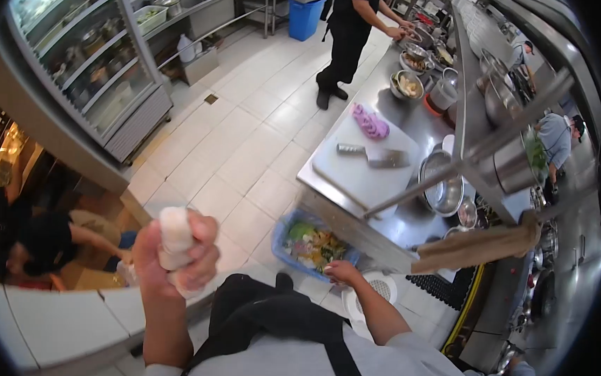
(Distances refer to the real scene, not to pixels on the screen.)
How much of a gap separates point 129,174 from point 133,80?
2.490 feet

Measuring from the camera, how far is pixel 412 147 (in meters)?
0.867

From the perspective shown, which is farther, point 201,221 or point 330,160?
point 330,160

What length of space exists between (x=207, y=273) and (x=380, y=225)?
650 mm

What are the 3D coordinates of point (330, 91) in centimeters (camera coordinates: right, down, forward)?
(28.5, -88.2, 182.5)

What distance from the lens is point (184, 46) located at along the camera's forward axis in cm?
131.5

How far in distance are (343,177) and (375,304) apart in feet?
1.380

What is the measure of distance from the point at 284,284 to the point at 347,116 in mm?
1042

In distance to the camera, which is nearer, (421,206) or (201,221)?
(201,221)

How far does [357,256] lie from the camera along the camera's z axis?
107.0 cm

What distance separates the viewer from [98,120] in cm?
91.4

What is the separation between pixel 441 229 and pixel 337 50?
52.99 inches

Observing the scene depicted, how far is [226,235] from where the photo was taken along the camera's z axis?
1.377 metres

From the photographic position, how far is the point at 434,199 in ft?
2.436

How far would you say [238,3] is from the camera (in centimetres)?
187.7

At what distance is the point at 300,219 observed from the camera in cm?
113.8

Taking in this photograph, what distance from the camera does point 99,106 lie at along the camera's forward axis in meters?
0.906

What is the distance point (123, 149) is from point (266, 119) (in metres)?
1.215

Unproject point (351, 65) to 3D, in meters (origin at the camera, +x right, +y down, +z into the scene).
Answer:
(0.386, -0.885, 1.362)

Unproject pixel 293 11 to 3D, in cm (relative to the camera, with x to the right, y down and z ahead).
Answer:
(-3.5, -185.0, 170.4)
